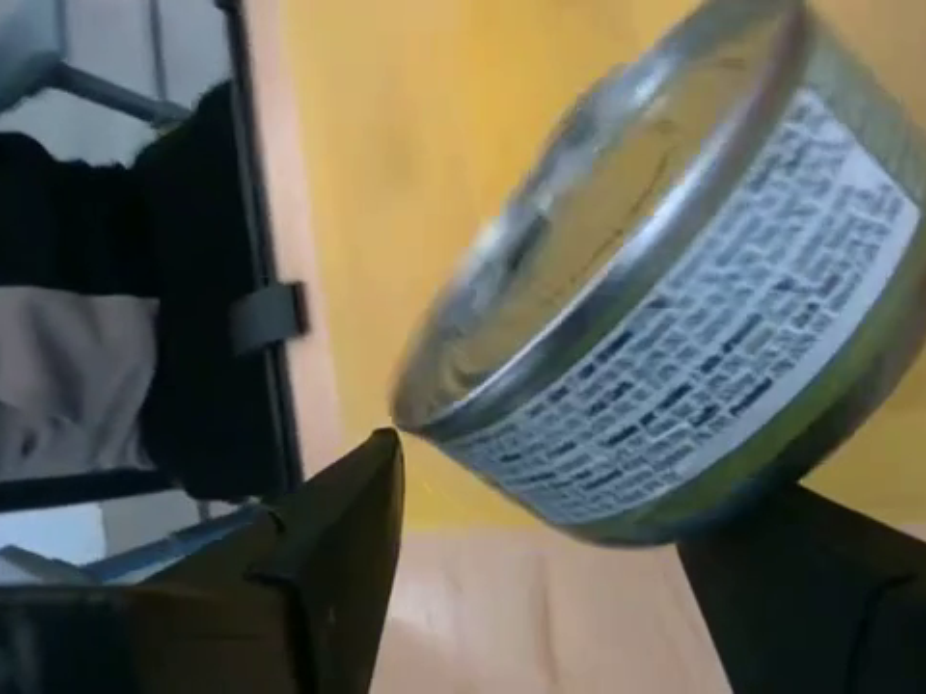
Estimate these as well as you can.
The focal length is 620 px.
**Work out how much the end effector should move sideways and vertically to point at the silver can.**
Right: 9 mm, up: 42 mm.

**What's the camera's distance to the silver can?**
58 mm.

